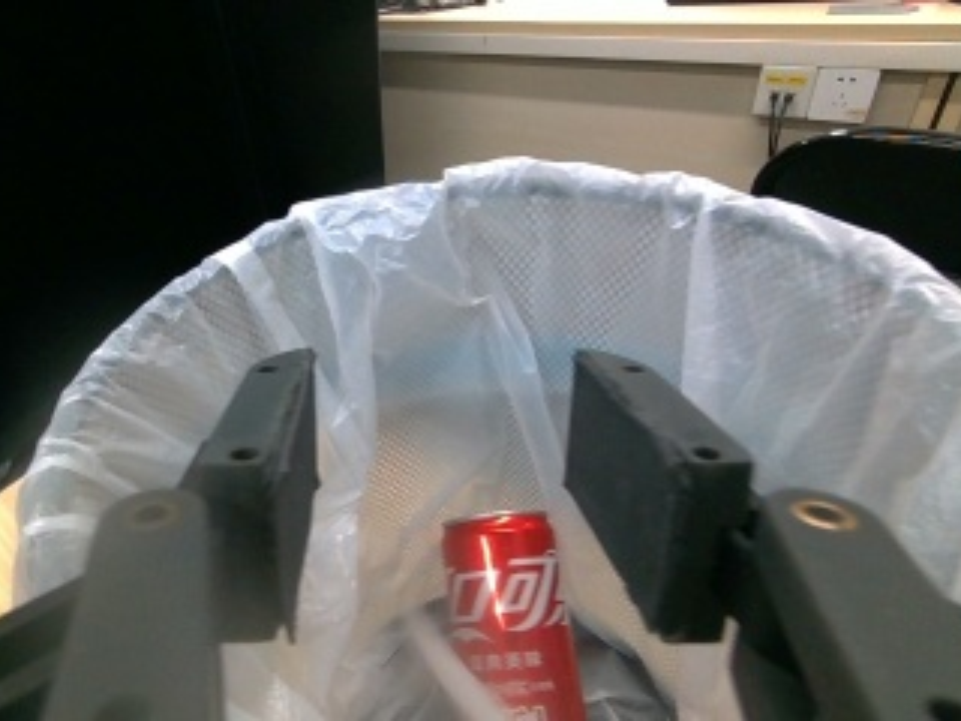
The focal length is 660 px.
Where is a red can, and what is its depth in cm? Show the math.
Pixel: (512, 614)
Edge pixels: (454, 631), (563, 611)
Size in the image = √((563 - 454)² + (631 - 611)²) = 111 px
Real size ≈ 5.2 cm
Distance = focal length · real size / size in the image = 660 · 5.2 / 111 = 30.9 cm
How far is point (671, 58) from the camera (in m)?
1.245
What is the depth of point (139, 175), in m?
1.064
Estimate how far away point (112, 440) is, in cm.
17.5
